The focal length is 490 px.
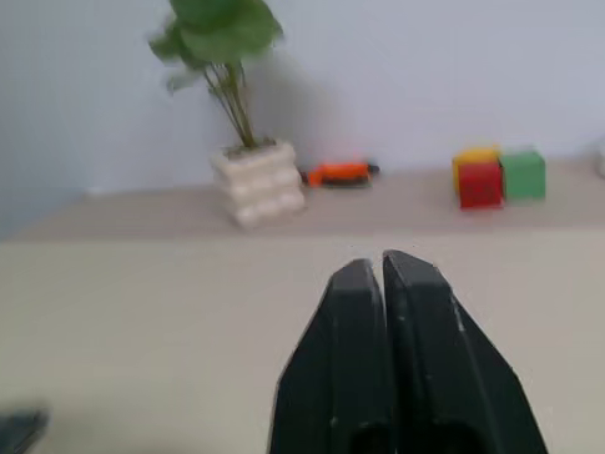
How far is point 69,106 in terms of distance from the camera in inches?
32.11

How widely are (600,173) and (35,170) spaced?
0.864 metres

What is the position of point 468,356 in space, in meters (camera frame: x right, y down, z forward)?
(0.022, 0.017, 0.063)

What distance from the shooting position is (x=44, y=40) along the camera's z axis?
79.6cm

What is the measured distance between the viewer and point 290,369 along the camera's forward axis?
0.223 feet

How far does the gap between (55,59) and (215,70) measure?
0.410m

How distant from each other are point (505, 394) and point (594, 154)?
566mm

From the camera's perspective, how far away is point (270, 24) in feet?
1.587

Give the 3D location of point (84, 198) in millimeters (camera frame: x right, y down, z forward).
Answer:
(-353, -45, 819)

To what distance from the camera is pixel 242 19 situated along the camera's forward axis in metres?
0.491

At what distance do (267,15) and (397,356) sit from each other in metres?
0.475

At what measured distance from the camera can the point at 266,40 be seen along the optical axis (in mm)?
481

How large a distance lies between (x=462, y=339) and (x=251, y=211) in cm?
51.0

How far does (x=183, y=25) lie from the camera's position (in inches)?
19.74

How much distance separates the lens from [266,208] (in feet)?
1.878

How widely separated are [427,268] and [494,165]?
16.59 inches

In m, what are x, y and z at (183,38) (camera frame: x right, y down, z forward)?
(-0.116, -0.186, 0.498)

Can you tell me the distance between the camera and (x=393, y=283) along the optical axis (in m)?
0.081
